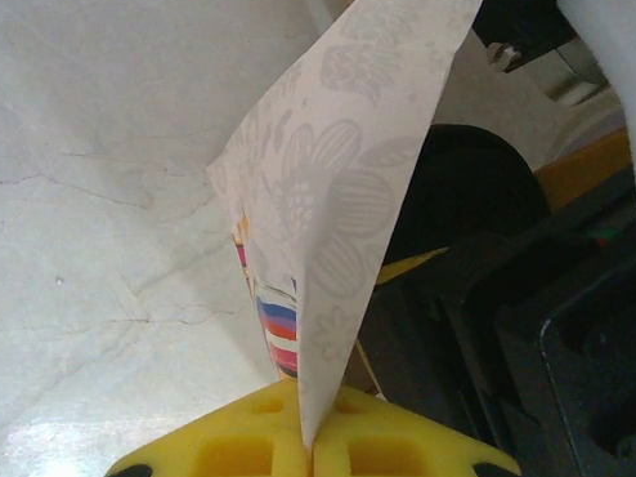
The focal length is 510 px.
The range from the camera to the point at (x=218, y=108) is 31.0 cm.
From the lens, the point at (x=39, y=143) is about 27.6 cm away.
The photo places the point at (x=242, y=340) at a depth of 32.2 cm.
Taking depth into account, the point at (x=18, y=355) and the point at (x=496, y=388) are 27.4 cm apart.
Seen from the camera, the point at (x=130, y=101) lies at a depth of 29.2 cm.
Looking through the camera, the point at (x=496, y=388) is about 9.6 cm away.
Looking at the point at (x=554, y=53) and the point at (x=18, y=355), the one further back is the point at (x=18, y=355).
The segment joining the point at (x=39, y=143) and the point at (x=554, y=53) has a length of 27.4 cm.
